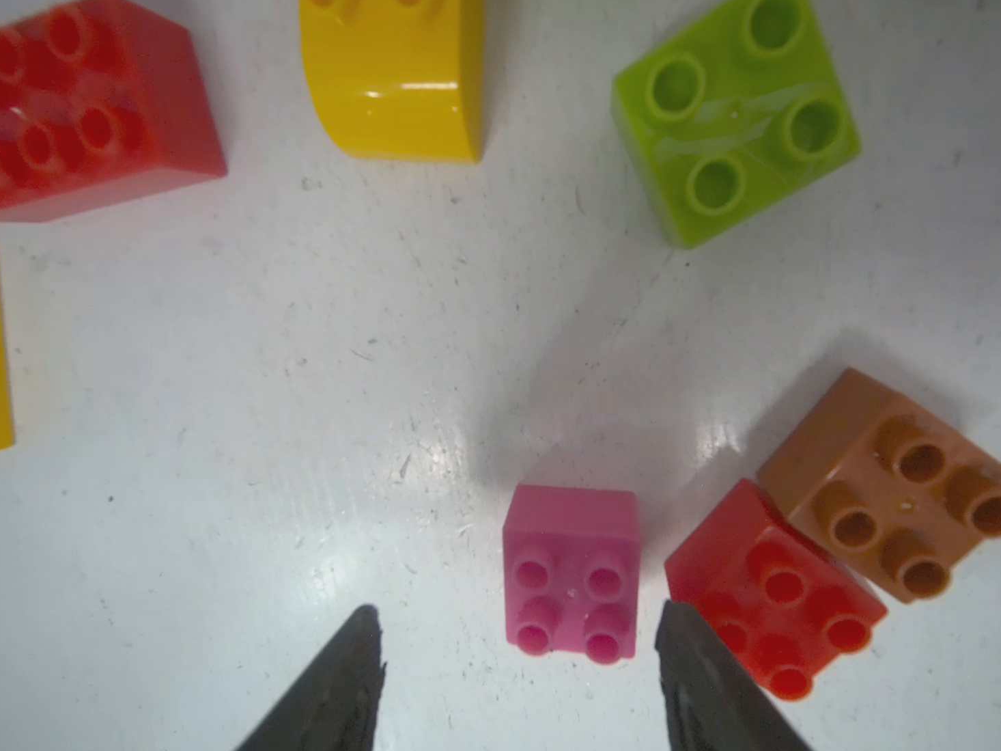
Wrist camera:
### For the pink square brick located at (x=573, y=570), is its width over 0.072 m?
a: Yes
b: No
b: No

### Distance from the pink square brick located at (x=573, y=570) to the red square brick located at (x=773, y=614)?
a: 0.09 m
b: 0.19 m
c: 0.04 m
c: 0.04 m

